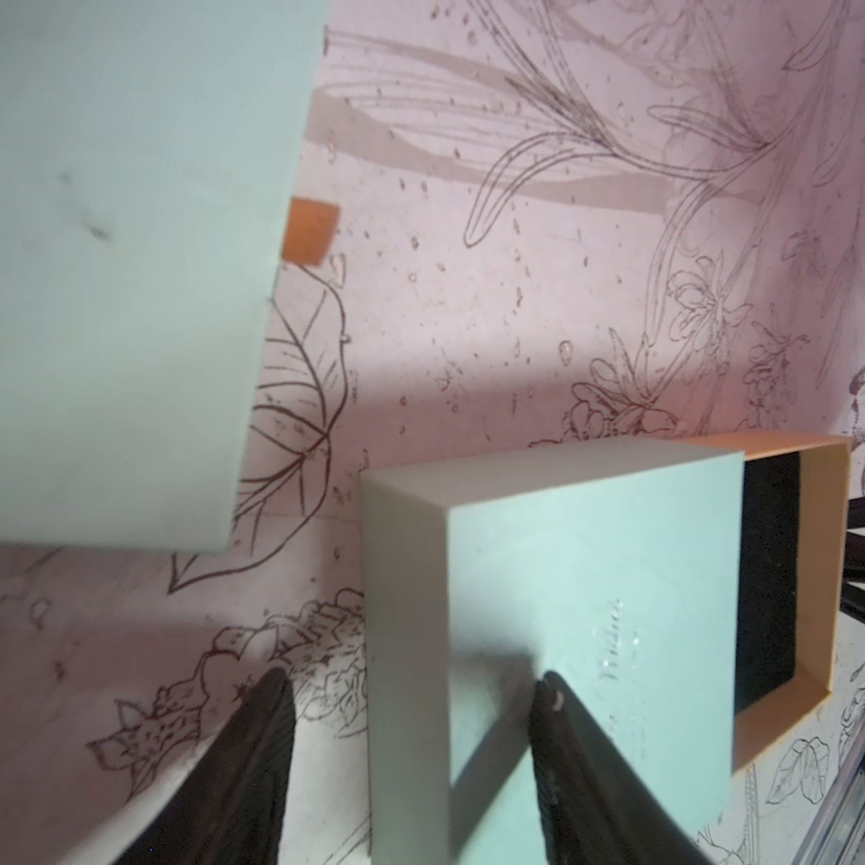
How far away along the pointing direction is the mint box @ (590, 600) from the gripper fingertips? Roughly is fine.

10 mm more.

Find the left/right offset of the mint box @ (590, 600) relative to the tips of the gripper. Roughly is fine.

It's 36 mm right.

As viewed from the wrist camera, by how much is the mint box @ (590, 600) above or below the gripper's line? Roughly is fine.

Go 14 mm up.

